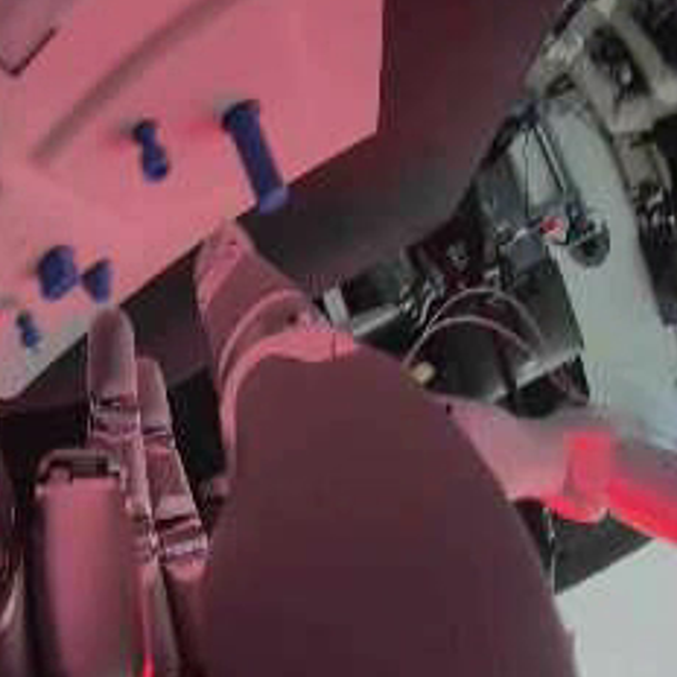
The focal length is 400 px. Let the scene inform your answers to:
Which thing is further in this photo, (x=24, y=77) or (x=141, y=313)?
(x=141, y=313)

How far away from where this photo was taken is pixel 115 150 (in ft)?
0.497

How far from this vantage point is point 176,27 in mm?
125

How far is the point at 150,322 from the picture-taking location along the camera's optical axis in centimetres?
36.8

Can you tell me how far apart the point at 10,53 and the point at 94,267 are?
15.1cm

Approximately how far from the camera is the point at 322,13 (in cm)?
16.2

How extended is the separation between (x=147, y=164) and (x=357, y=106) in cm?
14.6

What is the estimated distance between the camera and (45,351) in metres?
0.276

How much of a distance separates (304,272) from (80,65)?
1.360 ft

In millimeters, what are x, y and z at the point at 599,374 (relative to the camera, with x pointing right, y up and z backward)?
(1675, -105, -2292)

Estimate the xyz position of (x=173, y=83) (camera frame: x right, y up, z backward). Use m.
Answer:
(-0.061, 0.086, -0.143)

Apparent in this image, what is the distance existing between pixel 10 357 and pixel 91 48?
235mm

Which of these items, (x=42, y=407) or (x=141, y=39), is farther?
(x=42, y=407)

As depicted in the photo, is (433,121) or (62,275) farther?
(433,121)

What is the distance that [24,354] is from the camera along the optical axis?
0.256 m

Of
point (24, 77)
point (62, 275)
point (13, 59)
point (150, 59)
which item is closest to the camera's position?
point (13, 59)

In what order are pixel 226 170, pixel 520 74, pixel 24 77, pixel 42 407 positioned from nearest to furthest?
pixel 24 77 → pixel 226 170 → pixel 520 74 → pixel 42 407

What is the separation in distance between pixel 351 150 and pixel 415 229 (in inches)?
13.18

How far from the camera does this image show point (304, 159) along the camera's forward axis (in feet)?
0.881

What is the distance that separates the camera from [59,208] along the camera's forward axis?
0.513ft

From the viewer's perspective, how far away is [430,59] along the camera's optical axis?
0.782 feet

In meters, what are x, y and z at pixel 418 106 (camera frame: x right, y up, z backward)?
(0.063, 0.139, -0.286)

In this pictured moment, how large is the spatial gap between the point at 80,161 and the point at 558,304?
157.3cm
